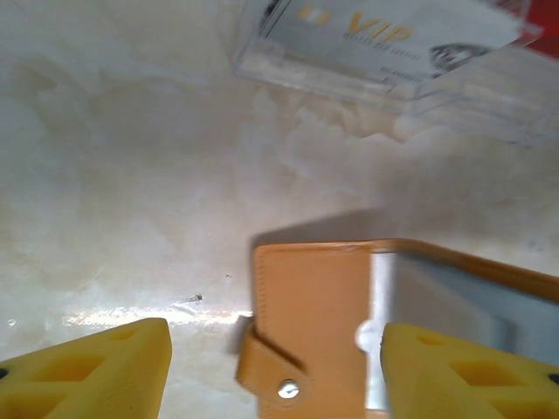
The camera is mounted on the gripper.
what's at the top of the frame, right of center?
A VIP card in a clear plastic holder.

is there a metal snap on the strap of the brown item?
Yes, a silver one.

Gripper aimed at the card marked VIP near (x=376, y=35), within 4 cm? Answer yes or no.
No

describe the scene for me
A wrist view of a glossy, cream, marble-look surface with yellow gripper fingers in the lower corners. A tan leather-like case with a snap strap sits between them, with a grey and white part on its right side. A clear plastic holder with a VIP card is near the top, and there's something red in the upper right corner.

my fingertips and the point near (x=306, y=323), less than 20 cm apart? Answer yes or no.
Yes

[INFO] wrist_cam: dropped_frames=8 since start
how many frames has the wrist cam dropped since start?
The wrist cam has dropped 8 frames since start.

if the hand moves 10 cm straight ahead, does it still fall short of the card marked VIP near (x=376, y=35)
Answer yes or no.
No

